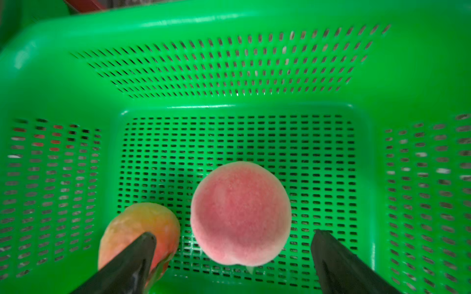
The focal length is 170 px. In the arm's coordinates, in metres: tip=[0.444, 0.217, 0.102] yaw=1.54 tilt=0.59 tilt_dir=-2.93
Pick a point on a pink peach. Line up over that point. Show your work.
Pink peach: pixel (241, 214)
Where the gripper would land: (239, 230)
Gap right in the image ~ 0.002 m
Gap up in the image ~ 0.010 m
Image right, in the arm's axes = (cos(yaw), sin(yaw)) = (cos(1.54), sin(1.54)) = (0.031, 1.000)
Image up, in the arm's axes = (-sin(yaw), cos(yaw)) = (-1.000, 0.031)
Move = gap right * image right + gap up * image up = 0.002 * (0.031, 1.000) + 0.010 * (-1.000, 0.031) = (-0.010, 0.002) m
Target = tip + move = (0.444, 0.217) + (-0.010, 0.002) = (0.434, 0.219) m
Distance to move = sqrt((-0.010)**2 + 0.002**2) = 0.010 m
Lined up before the move (within 0.02 m)? 0.010 < 0.02, so yes
